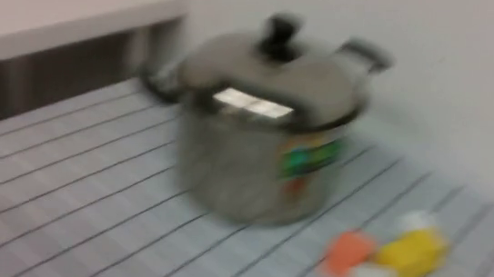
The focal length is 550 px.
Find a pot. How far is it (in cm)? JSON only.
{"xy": [246, 180], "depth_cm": 56.9}
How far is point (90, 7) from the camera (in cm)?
83.8
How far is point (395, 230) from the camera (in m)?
0.67
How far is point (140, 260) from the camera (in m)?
0.53
